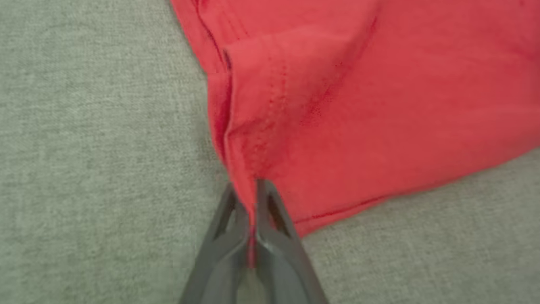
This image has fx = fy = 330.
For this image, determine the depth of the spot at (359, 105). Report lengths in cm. 14.0 cm
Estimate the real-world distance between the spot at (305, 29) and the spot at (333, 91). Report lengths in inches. 1.1 in
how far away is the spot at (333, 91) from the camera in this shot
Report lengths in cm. 14.0 cm
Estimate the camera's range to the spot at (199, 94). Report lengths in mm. 126 mm
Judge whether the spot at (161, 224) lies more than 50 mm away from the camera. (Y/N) Y
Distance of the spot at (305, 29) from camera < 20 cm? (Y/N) Y
